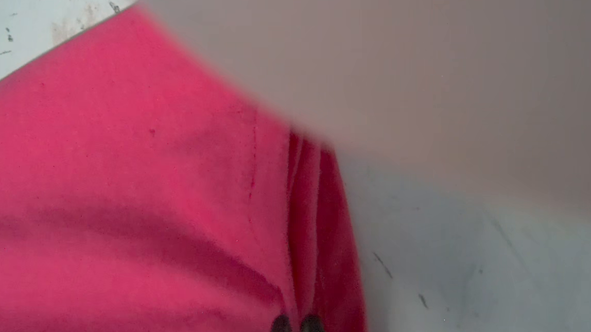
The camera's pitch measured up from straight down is 18 deg.
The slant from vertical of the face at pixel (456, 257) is 90 deg.
